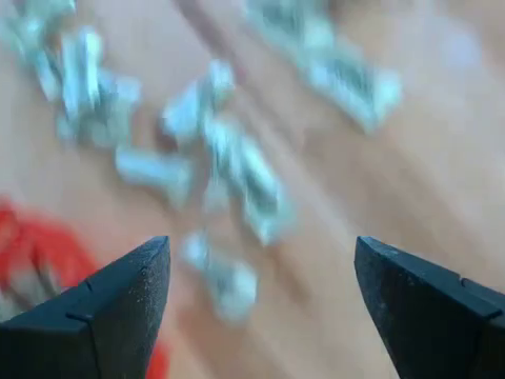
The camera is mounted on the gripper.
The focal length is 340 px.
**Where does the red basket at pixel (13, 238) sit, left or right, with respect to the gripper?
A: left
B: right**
A

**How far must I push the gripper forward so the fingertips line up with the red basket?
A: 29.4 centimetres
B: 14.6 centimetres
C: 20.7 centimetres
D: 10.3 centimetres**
D

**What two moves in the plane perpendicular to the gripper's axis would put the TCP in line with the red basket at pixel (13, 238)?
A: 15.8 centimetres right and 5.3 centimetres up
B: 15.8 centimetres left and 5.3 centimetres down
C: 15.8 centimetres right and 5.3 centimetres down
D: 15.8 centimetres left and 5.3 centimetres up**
B

